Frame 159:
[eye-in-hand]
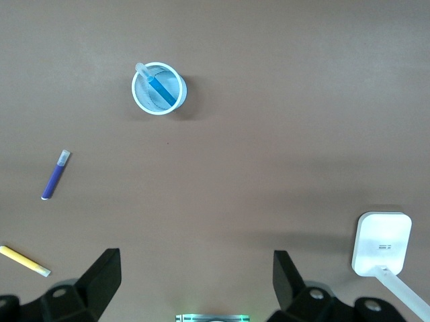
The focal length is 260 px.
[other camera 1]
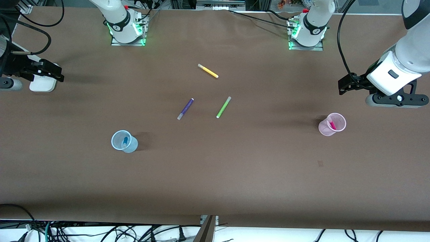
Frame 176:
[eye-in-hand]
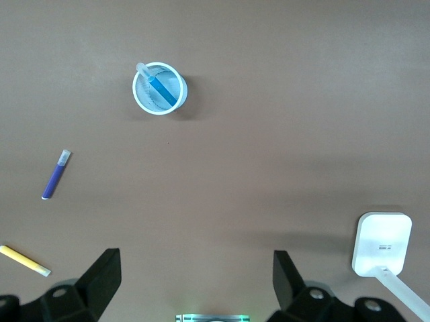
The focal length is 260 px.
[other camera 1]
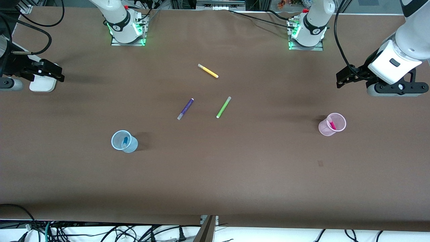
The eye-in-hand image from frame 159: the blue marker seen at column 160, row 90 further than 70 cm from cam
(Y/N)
N

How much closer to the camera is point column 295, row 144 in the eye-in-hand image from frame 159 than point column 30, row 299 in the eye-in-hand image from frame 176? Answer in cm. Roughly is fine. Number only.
10

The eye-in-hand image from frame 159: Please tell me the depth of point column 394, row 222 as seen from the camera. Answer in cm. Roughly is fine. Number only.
60

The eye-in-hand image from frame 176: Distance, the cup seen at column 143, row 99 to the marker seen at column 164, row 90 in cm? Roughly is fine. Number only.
4

